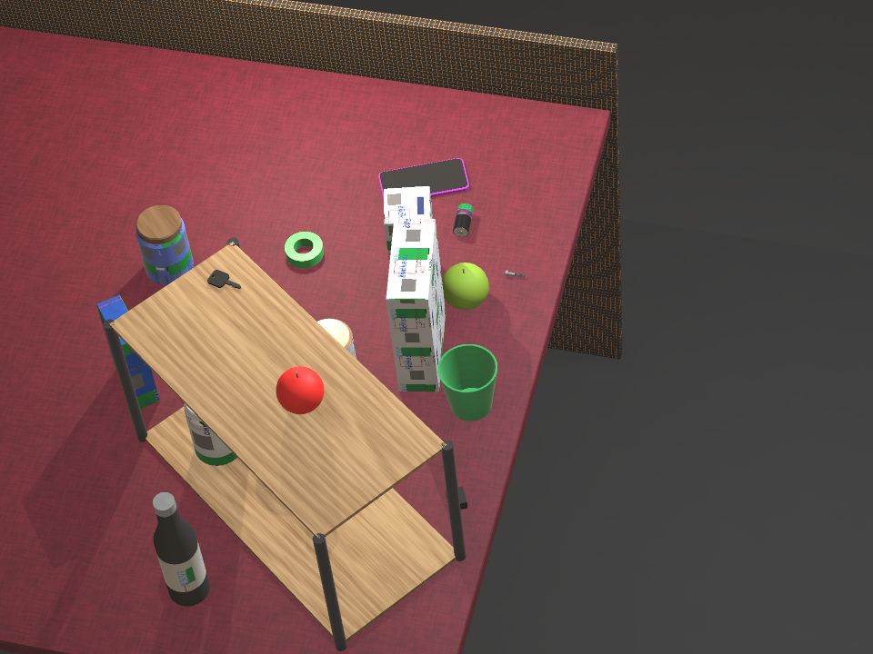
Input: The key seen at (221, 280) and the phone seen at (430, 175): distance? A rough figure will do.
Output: About 0.6 m apart.
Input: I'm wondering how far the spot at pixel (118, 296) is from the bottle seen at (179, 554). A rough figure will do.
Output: Roughly 0.5 m in a straight line.
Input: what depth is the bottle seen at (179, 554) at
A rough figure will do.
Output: About 3.3 m.
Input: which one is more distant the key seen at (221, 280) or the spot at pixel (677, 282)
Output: The spot at pixel (677, 282) is further.
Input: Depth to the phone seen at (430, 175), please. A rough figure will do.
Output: Maybe 3.9 m.
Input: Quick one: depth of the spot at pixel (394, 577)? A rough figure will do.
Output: Depth: 3.4 m.
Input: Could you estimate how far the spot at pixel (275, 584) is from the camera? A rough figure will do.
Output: Its depth is about 3.4 m.
